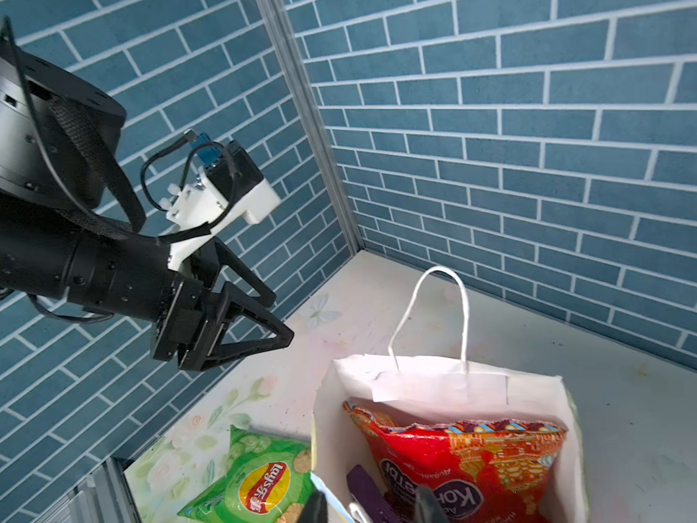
How far should you strafe to line up with the red packet at (461,476)?
A. right: 4.0 in
B. left: 4.0 in
A
Tell me the along-axis distance from the gripper's tips to the red packet at (461,476).
A. 15.0 in
B. 3.5 in
C. 1.7 in
D. 7.2 in
D
